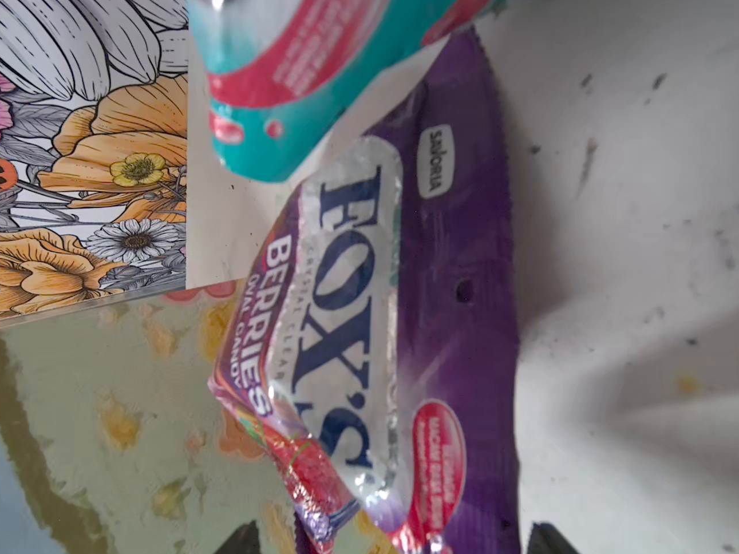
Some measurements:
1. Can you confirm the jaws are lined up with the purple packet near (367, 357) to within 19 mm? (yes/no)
No
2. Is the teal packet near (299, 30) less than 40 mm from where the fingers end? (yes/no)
No
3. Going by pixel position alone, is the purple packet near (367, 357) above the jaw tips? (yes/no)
Yes
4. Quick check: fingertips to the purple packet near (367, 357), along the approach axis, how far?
~0.014 m
